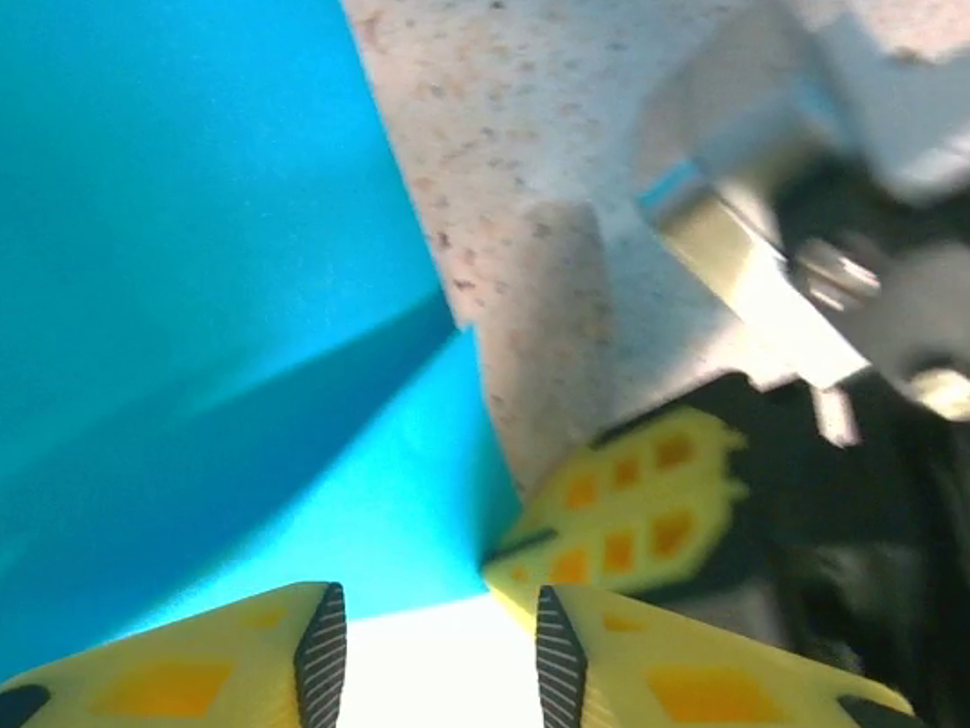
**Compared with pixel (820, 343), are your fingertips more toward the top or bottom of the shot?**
bottom

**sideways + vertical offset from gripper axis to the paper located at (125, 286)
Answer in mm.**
left 44; up 38

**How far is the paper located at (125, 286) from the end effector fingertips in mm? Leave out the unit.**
62

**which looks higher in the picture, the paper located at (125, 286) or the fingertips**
the paper located at (125, 286)

